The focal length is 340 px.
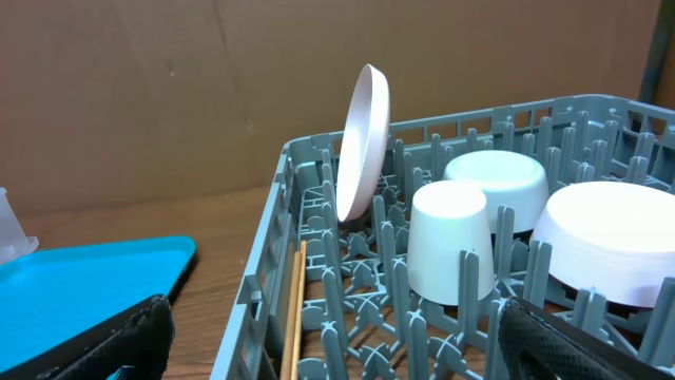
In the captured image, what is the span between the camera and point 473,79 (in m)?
0.553

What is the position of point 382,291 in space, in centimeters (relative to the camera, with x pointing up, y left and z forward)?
(-9.7, -4.5, 32.1)

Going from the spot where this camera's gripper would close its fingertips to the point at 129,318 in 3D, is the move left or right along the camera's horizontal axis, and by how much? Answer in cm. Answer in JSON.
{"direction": "left", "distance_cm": 4.7}

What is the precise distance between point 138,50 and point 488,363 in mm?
617

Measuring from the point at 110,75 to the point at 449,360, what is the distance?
62.5 centimetres

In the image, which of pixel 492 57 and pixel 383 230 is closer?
pixel 383 230

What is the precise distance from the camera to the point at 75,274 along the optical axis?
1.524ft

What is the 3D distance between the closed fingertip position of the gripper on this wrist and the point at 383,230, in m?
0.204

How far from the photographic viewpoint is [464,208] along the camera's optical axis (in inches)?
10.17

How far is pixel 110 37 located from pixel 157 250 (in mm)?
341

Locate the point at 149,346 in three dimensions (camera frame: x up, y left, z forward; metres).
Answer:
(-0.039, 0.046, 0.084)

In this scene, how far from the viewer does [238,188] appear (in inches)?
25.23

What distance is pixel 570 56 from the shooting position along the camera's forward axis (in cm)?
53.7

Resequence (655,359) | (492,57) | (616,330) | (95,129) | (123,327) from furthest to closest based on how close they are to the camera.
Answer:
(95,129) → (492,57) → (616,330) → (655,359) → (123,327)

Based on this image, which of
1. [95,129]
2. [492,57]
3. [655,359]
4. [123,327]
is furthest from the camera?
[95,129]

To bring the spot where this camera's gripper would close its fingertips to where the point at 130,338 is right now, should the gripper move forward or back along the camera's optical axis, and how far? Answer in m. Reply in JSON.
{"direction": "back", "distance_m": 0.019}

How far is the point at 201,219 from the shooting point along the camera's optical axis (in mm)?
558

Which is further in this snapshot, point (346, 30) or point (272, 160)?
point (272, 160)

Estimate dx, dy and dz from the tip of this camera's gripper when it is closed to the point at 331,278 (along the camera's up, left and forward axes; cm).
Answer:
(-2.9, 0.2, 14.8)

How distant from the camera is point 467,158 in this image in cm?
38.3

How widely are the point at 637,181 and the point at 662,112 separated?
96mm

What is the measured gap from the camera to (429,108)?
574 mm

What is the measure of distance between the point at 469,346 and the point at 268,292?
0.167 metres

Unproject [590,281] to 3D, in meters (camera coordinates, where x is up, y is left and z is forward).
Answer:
(-0.068, -0.187, 0.248)

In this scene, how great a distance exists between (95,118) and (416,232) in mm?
590

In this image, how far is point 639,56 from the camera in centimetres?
53.6

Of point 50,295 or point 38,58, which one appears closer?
point 50,295
